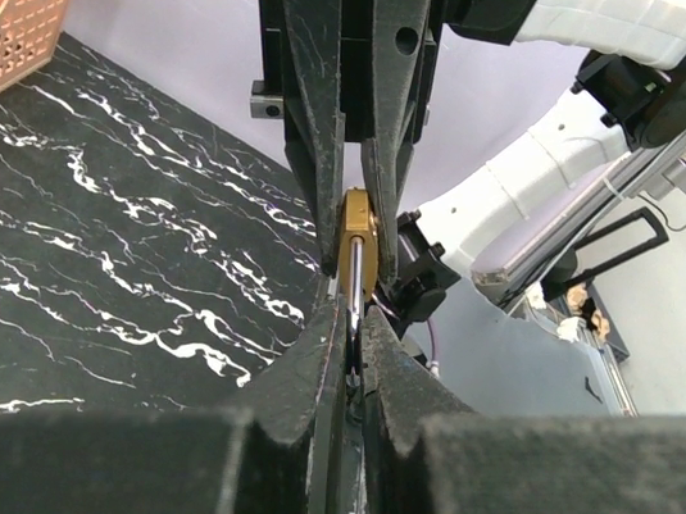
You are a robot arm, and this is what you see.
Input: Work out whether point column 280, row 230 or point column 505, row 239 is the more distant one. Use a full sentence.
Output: As for point column 280, row 230 and point column 505, row 239, the farther away is point column 505, row 239.
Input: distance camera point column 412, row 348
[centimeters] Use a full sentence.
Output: Seen from the camera, point column 412, row 348 lies at a depth of 65.8 cm.
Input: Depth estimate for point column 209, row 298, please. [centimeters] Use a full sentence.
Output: The range from the camera to point column 209, row 298 is 53.2 cm.
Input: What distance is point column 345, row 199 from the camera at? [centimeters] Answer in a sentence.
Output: The distance between the camera and point column 345, row 199 comes out to 18.9 cm.
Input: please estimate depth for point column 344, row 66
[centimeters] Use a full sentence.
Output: The image puts point column 344, row 66 at a depth of 19.4 cm.
